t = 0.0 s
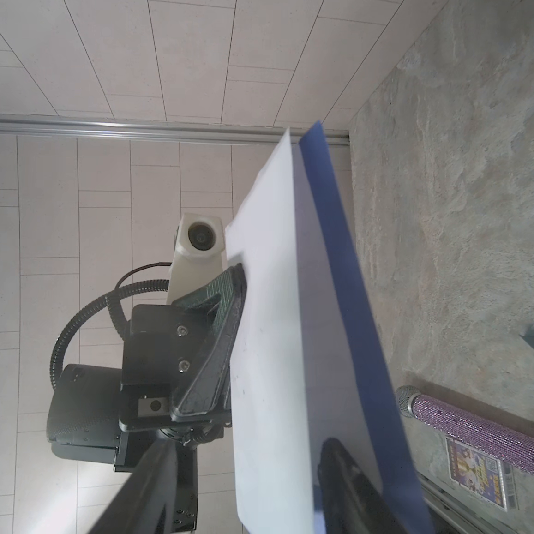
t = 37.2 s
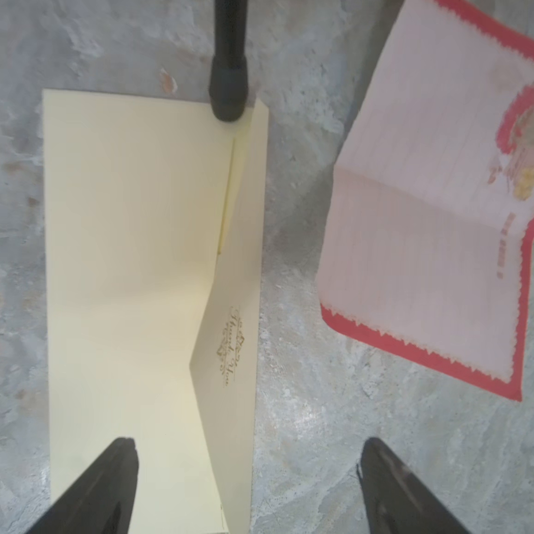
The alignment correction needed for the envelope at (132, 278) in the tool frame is 6 centimeters left and 1 centimeter up.
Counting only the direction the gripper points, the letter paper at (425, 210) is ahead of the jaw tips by 11 centimeters.
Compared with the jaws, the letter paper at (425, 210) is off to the right.
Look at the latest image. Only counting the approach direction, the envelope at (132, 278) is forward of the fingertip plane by 8 centimeters.
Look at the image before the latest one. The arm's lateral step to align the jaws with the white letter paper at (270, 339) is 1 centimeter right.
